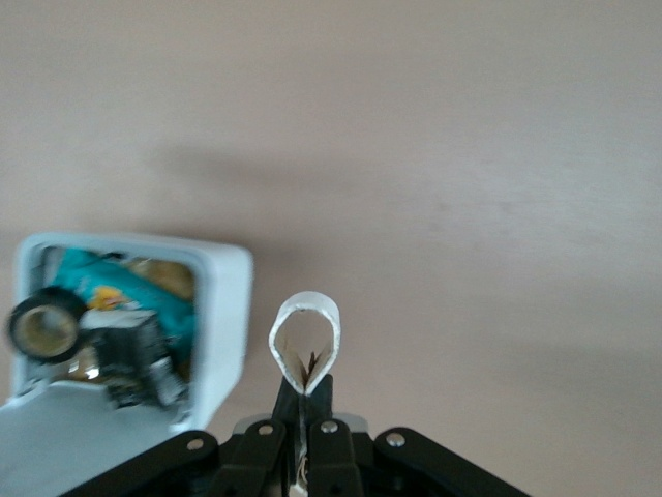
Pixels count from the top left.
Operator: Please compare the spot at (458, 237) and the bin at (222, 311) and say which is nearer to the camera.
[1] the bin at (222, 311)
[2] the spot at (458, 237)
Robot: [1]
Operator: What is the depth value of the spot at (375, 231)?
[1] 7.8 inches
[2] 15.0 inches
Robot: [2]
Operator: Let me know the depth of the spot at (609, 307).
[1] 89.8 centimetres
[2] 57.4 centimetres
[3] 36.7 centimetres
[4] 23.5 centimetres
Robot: [3]
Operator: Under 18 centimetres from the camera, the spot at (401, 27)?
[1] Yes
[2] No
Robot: [2]
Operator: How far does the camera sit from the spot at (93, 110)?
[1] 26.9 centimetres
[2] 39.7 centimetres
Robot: [2]
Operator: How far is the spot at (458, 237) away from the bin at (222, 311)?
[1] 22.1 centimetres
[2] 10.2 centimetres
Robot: [1]
